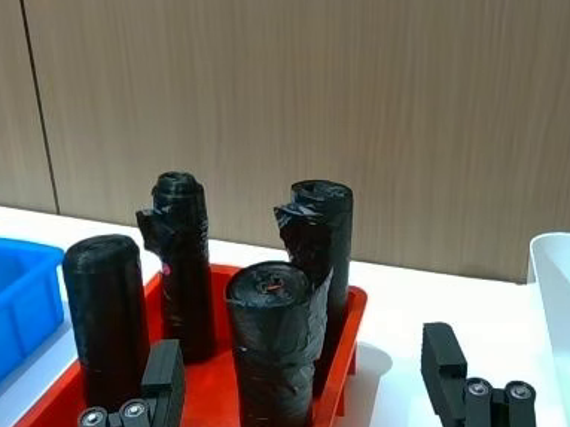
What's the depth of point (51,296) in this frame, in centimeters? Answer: Roughly 54 cm.
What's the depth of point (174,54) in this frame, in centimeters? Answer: Roughly 62 cm.
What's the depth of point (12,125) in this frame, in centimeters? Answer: Roughly 74 cm.
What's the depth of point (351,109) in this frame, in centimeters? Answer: Roughly 59 cm.
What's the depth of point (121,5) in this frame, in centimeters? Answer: Roughly 62 cm.
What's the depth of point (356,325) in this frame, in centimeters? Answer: Roughly 43 cm.
